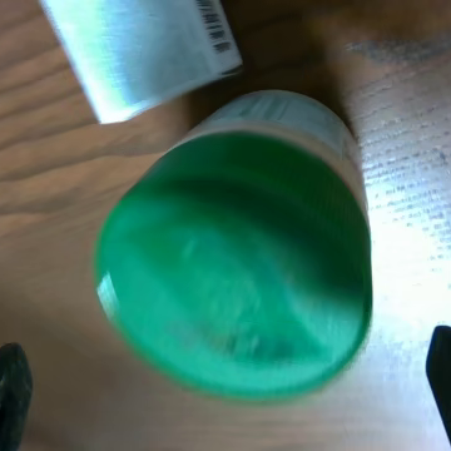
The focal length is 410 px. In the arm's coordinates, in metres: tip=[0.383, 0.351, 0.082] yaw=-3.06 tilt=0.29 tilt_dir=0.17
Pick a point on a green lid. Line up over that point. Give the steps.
Green lid: at (234, 262)
Where the gripper would land: (225, 352)
Gap right in the image ≈ 0.002 m
Gap up in the image ≈ 0.027 m
Image right, in the arm's axes = (cos(yaw), sin(yaw)) = (cos(-3.06), sin(-3.06)) = (-0.997, -0.082)
Image up, in the arm's axes = (-sin(yaw), cos(yaw)) = (0.082, -0.997)
Move = gap right · image right + gap up · image up = 0.002 · (-0.997, -0.082) + 0.027 · (0.082, -0.997) = (0.000, -0.027) m
Target = tip + move = (0.383, 0.351) + (0.000, -0.027) = (0.383, 0.324) m
Distance to move = √(0.000² + (-0.027)²) = 0.027 m
Already lined up (within 0.02 m)? 0.027 ≥ 0.02, so no
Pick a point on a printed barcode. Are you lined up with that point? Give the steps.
Printed barcode: at (216, 24)
Where the gripper would land: (225, 352)
Gap right in the image ≈ -0.022 m
Gap up in the image ≈ 0.073 m
Image right, in the arm's axes = (cos(yaw), sin(yaw)) = (cos(-3.06), sin(-3.06)) = (-0.997, -0.082)
Image up, in the arm's axes = (-sin(yaw), cos(yaw)) = (0.082, -0.997)
Move = gap right · image right + gap up · image up = -0.022 · (-0.997, -0.082) + 0.073 · (0.082, -0.997) = (0.028, -0.071) m
Target = tip + move = (0.383, 0.351) + (0.028, -0.071) = (0.411, 0.280) m
Distance to move = √(0.028² + (-0.071)²) = 0.076 m
Lined up (within 0.02 m)? 0.076 ≥ 0.02, so no
